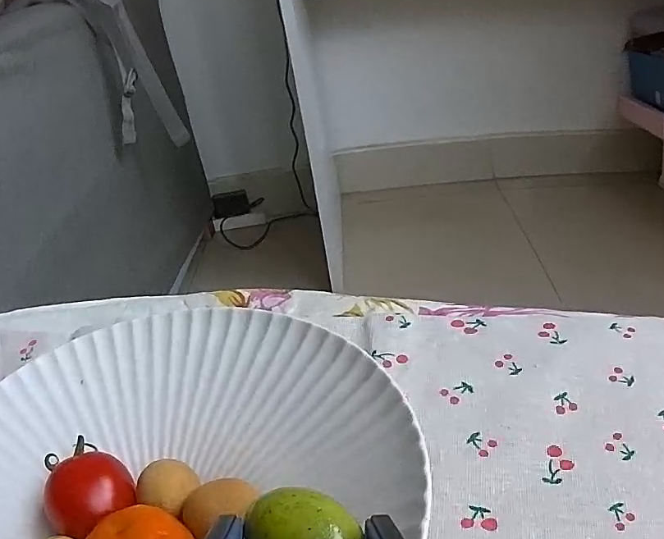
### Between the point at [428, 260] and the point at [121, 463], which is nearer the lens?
the point at [121, 463]

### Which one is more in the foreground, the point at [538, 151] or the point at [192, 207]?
the point at [192, 207]

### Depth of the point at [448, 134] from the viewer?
125.3 centimeters

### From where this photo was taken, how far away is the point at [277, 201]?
121.8 centimeters

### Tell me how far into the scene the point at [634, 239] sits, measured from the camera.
101.5 centimeters

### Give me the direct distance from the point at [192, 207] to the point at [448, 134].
55.1 centimeters

